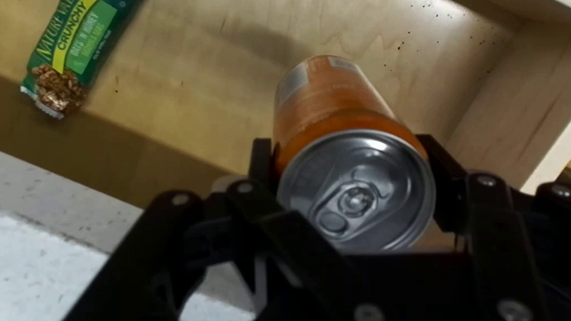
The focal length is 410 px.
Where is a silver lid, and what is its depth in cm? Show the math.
Pixel: (356, 183)
Edges: (308, 145), (421, 234)
Size in pixels = sqrt((421 - 308)^2 + (234 - 145)^2) = 144 px
Actual size: about 5.1 cm
Distance = focal length * actual size / size in pixels = 410 * 5.1 / 144 = 14.5 cm
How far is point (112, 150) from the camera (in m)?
0.298
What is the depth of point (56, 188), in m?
0.170
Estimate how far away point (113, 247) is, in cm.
16.0
